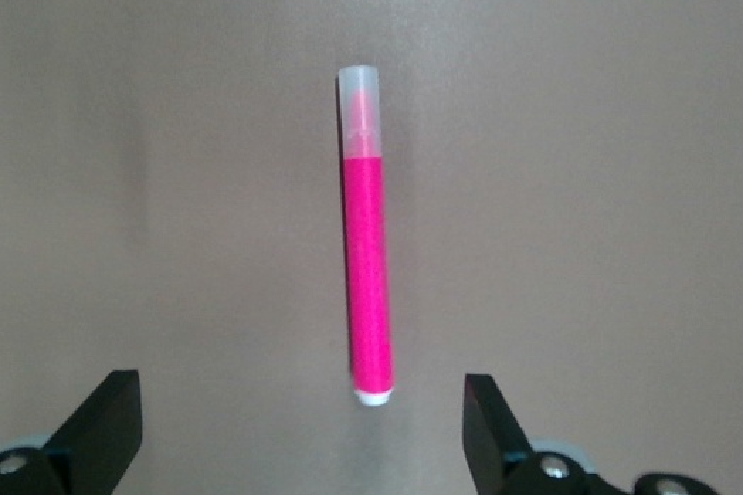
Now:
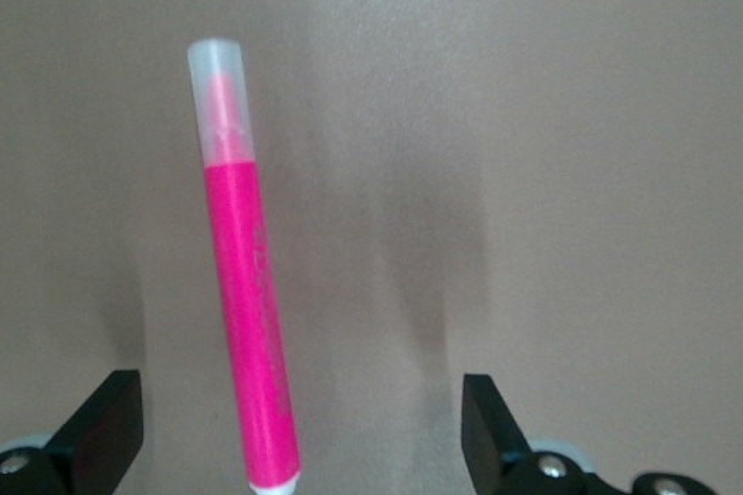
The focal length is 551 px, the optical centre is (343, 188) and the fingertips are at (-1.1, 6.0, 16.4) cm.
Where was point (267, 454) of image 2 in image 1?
[375, 370]
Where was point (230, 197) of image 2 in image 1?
[365, 183]
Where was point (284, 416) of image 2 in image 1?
[386, 346]
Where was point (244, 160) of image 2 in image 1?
[376, 156]
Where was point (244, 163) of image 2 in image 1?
[375, 158]
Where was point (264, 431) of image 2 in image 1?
[374, 354]
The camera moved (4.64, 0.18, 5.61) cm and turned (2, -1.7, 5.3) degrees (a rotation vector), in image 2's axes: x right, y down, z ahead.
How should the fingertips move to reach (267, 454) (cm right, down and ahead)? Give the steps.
Same point in image 1: (375, 370)
Lens distortion: small
With the camera's turn undone = (375, 370) rotated by (-2, 1.7, -5.3) degrees = (410, 388)
Parallax in x = 410 - 267 = 143 px
Pixels from centre = 410 - 343 = 67 px
Depth = (focal length · move right - pixels from centre · move ahead) / parallax = (551 · 4.64 - 67 · 5.61) / 143 = (2556.64 - 375.87) / 143 = 2180.77 / 143 = 15.3 cm
Right of the camera = (x - centre x) · depth / focal length = (267 - 343) · 15.3 / 551 = -2.1 cm
Down from the camera = (y - centre y) · depth / focal length = (454 - 188) · 15.3 / 551 = 7.4 cm
Offset = (right, down, depth) - fingertips = (-2.1, 7.4, 15.3) - (-1.1, 6.0, 16.4) = (-1.0, 1.4, -1.1) cm
Between the fingers? maybe
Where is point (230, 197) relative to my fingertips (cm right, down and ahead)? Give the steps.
Same point in image 1: (365, 183)
Lens distortion: small
With the camera's turn undone = (365, 183) rotated by (-2, 1.7, -5.3) degrees = (382, 199)
Parallax in x = 382 - 230 = 152 px
Pixels from centre = 382 - 343 = 39 px
Depth = (focal length · move right - pixels from centre · move ahead) / parallax = (551 · 4.64 - 39 · 5.61) / 152 = (2556.64 - 218.79) / 152 = 2337.85 / 152 = 15.4 cm
Right of the camera = (x - centre x) · depth / focal length = (230 - 343) · 15.4 / 551 = -3.2 cm
Down from the camera = (y - centre y) · depth / focal length = (197 - 188) · 15.4 / 551 = 0.3 cm
Offset = (right, down, depth) - fingertips = (-3.2, 0.3, 15.4) - (-1.1, 6.0, 16.4) = (-2.1, -5.7, -1.0) cm
Between the fingers? no
